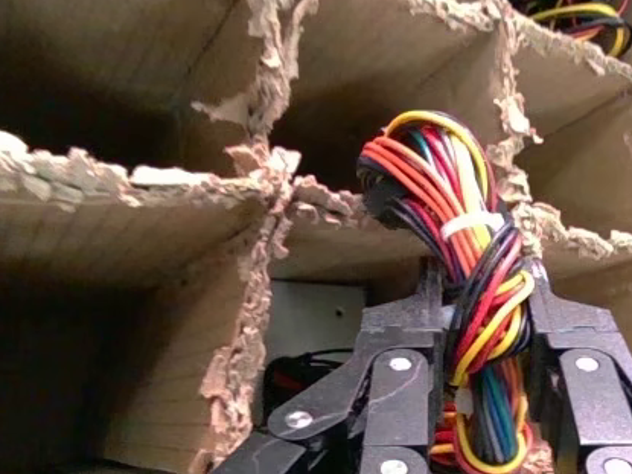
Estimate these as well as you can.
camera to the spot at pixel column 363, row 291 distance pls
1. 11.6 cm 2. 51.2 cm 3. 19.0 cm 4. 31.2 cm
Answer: 4.
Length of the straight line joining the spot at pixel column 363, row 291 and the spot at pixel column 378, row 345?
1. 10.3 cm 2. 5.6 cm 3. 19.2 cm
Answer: 3.
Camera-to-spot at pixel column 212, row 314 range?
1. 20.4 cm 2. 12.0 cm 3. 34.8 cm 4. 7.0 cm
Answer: 1.
